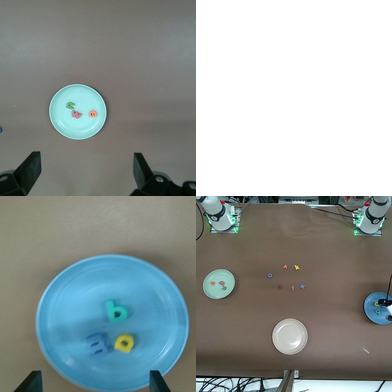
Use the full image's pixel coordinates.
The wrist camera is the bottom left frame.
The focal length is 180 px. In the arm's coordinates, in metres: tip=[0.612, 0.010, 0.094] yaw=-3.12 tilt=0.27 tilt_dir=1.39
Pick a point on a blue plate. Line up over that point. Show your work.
Blue plate: at (73, 285)
Spot straight below the gripper: (104, 326)
Offset right in the image ≈ -0.038 m
Offset up in the image ≈ 0.060 m
Image right, in the arm's axes = (cos(yaw), sin(yaw)) = (cos(-3.12), sin(-3.12)) = (-1.000, -0.022)
Image up, in the arm's axes = (-sin(yaw), cos(yaw)) = (0.022, -1.000)
Move = offset right × image right + offset up × image up = -0.038 × (-1.000, -0.022) + 0.060 × (0.022, -1.000) = (0.039, -0.059) m
New position = tip + move = (0.612, 0.010) + (0.039, -0.059) = (0.651, -0.049) m
Length of the move = √(0.039² + (-0.059)²) = 0.071 m
Lined up before moving (within 0.02 m)? 0.071 ≥ 0.02, so no
